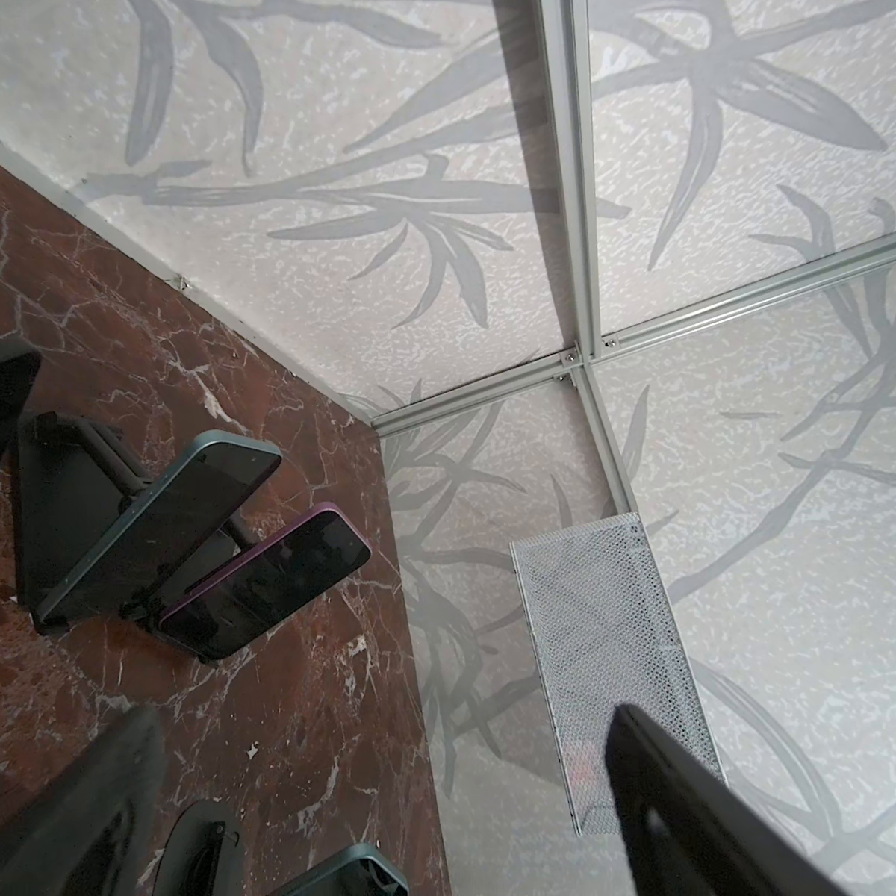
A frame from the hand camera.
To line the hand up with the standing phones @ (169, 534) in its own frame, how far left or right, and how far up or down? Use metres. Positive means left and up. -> (0.122, -0.086)
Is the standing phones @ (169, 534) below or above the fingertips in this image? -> above
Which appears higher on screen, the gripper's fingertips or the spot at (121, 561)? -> the spot at (121, 561)
